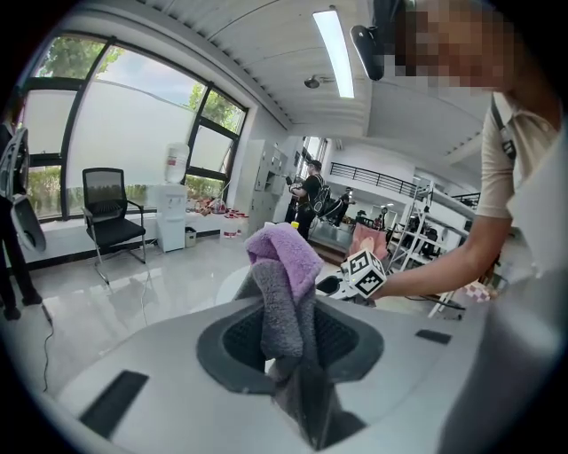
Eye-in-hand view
cloth visible? Yes or no?
=> yes
Where along the depth axis is the surface at (x=167, y=199), counting from the camera in feet? Just the number.
=> 4.1
